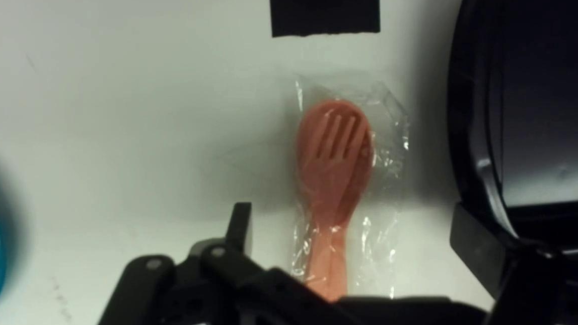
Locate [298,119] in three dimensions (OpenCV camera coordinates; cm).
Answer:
(0.4, -2.0, 17.7)

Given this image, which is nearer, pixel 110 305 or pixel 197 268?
pixel 110 305

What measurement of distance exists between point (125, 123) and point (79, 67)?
0.031m

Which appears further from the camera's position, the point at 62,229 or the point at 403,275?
the point at 403,275

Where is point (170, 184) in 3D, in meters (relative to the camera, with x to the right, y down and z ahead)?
(-0.057, 0.011, 0.176)

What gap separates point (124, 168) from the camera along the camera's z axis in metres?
0.172

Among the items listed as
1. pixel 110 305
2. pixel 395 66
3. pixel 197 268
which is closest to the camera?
pixel 110 305

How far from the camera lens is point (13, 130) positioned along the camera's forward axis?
16.5 cm

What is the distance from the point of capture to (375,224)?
188 mm

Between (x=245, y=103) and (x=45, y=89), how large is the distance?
90mm

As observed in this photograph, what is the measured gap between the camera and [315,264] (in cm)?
18.3

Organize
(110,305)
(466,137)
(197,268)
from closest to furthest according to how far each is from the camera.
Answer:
(110,305)
(197,268)
(466,137)

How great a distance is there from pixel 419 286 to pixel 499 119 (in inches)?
3.65

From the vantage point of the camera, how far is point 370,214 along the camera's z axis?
0.187 m

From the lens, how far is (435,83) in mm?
180

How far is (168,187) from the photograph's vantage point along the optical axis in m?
0.176

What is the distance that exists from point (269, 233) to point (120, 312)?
0.101 m

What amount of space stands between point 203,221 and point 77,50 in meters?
0.096

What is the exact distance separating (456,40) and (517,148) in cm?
6.9

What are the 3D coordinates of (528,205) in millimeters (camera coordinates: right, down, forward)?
(120, 22, 189)

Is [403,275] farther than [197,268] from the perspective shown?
Yes

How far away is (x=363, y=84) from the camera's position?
17.7 cm

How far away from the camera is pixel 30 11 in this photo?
0.158m
